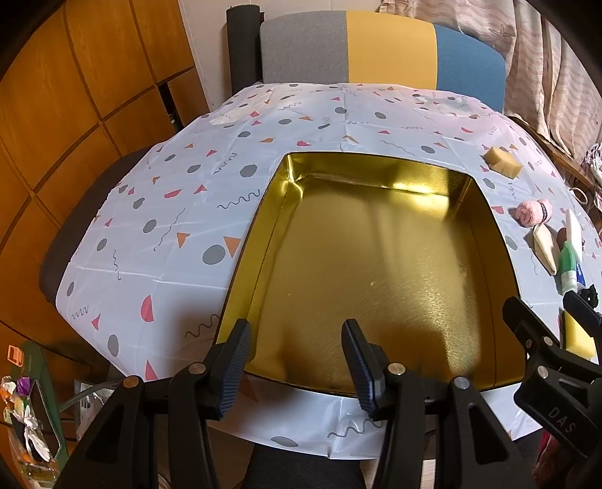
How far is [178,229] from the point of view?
312mm

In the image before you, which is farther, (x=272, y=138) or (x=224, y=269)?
(x=272, y=138)

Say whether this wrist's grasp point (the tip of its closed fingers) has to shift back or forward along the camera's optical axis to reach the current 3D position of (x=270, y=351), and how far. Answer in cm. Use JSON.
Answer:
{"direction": "forward", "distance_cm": 7.2}

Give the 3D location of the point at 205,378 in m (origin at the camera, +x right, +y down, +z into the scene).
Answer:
(-0.033, 0.043, 0.073)

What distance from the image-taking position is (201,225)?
308 mm

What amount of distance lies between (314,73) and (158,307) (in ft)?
3.285

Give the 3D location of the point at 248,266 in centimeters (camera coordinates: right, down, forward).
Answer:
(-4.5, 0.4, 21.7)

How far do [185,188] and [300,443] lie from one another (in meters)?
0.415

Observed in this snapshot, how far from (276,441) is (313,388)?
0.065m

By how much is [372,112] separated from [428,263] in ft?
1.478

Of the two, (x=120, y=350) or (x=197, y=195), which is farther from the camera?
(x=197, y=195)

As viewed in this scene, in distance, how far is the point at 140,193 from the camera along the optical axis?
15.59 inches

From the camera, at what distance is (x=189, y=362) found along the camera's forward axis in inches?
8.07

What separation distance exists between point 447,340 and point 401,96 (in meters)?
0.819

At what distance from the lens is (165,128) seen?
880mm

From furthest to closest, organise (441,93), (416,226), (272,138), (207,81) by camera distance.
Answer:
(207,81) > (441,93) > (272,138) > (416,226)

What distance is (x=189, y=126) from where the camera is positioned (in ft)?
1.870

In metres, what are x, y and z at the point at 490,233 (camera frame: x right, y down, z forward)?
(0.232, -0.035, 0.201)

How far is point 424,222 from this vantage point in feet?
0.866

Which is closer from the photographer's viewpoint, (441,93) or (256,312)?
(256,312)

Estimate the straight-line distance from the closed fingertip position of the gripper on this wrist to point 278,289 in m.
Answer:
0.107

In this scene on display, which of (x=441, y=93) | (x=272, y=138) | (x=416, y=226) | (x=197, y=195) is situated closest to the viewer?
(x=416, y=226)

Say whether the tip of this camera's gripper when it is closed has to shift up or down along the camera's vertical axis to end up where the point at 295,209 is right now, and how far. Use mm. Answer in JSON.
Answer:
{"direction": "up", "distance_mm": 104}

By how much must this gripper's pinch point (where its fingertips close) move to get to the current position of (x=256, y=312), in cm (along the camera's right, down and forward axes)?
(-3.9, 1.4, 9.3)

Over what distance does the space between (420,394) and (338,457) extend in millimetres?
164

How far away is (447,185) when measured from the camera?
0.886ft

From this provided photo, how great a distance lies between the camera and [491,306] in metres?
0.187
